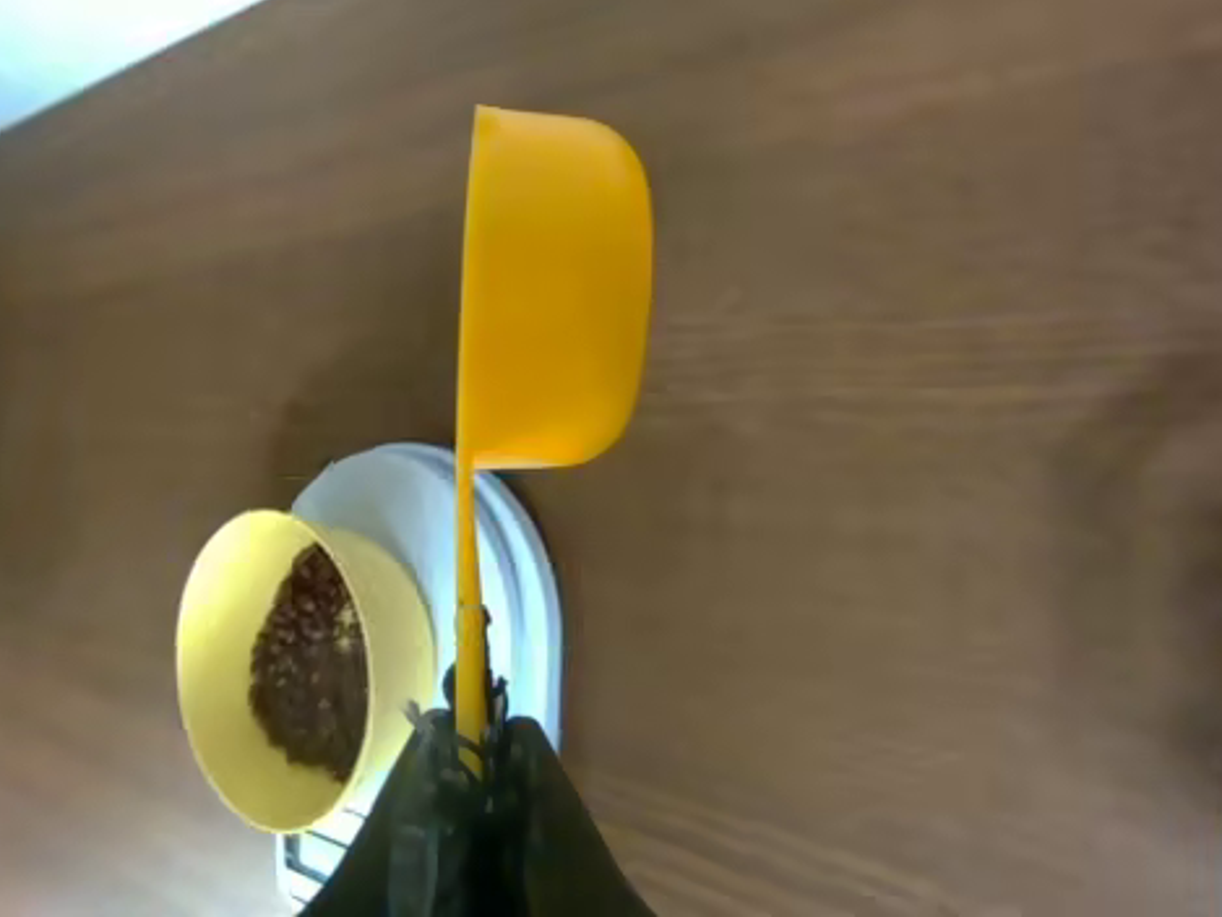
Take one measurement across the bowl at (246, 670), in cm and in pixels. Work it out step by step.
Actual size ≈ 11.6 cm
Opposite edges: (306, 519), (306, 832)
Apparent size = 832 - 519 = 313 px
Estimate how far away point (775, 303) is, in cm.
29.5
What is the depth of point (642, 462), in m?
0.322
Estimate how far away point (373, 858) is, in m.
0.062
